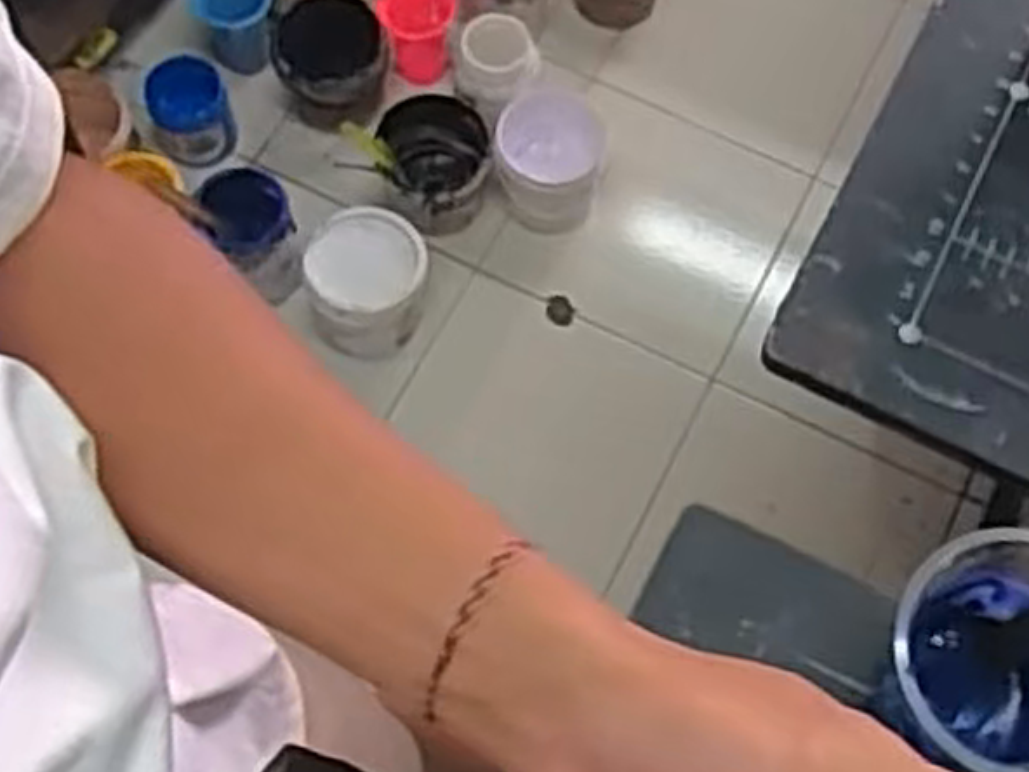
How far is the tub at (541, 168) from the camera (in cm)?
154.2
